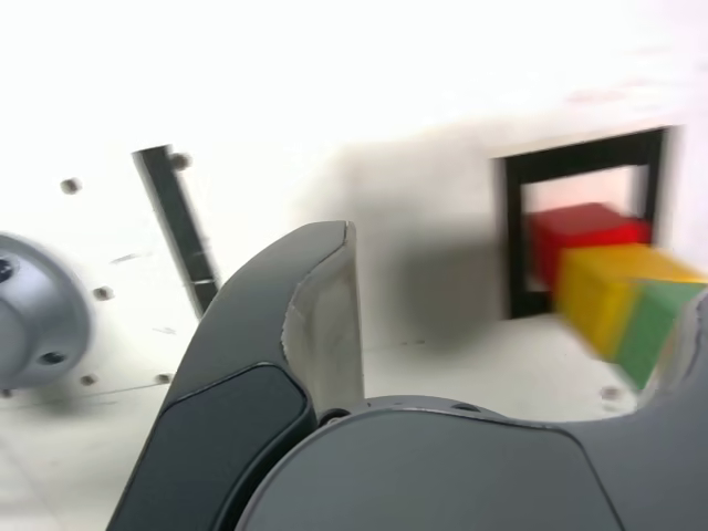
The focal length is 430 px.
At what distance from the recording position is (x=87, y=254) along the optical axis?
252 millimetres

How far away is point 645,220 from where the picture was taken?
0.838ft

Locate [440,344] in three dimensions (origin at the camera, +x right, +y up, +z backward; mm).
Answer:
(60, -52, -287)

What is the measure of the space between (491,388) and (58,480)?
0.333 metres

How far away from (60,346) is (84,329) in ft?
0.053

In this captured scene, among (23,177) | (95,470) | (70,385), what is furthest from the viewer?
(95,470)

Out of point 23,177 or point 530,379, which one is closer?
point 23,177

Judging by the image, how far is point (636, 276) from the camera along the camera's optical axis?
0.186m

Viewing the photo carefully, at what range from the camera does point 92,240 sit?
249 millimetres

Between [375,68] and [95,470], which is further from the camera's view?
[95,470]

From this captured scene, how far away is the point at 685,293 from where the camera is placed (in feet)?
0.562

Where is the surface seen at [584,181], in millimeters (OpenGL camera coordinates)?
(133, 48, -245)

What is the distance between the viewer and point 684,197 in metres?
0.250

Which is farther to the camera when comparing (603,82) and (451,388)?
(451,388)

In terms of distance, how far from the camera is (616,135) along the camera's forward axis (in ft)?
0.769

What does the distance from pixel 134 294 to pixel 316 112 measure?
156 millimetres

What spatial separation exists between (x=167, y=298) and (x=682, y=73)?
31.3cm

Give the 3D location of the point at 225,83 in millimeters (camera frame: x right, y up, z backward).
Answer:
(-64, 92, -217)

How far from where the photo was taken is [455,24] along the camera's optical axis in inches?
8.28

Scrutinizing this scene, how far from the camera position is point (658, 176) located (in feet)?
0.803

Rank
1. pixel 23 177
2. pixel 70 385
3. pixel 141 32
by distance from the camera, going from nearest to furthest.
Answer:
pixel 141 32 → pixel 23 177 → pixel 70 385

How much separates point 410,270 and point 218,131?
0.135 metres

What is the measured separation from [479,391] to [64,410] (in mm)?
291
